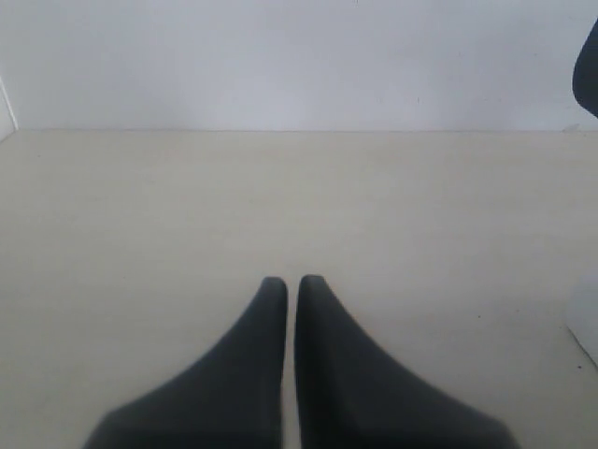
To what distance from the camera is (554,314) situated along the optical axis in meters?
0.360

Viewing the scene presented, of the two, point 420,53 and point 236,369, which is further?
point 420,53

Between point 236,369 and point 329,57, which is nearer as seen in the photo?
point 236,369

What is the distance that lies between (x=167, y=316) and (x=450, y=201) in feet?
1.047

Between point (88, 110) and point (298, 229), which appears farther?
point (88, 110)

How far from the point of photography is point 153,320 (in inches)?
14.13

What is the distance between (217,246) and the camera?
43.9cm

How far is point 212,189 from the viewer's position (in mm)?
533

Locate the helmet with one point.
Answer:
(589,70)

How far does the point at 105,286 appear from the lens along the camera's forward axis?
392 mm

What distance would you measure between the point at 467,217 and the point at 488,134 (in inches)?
9.08

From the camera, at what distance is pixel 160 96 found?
2.095 feet

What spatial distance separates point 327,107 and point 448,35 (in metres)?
0.180

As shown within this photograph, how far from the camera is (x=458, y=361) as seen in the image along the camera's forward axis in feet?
1.063

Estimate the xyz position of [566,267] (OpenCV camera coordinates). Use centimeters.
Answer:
(23.6, 5.6, 40.7)

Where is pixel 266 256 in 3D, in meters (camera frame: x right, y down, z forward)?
(-0.028, 0.049, 0.423)

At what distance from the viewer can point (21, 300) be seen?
0.377 meters

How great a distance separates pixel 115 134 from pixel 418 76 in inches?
17.02
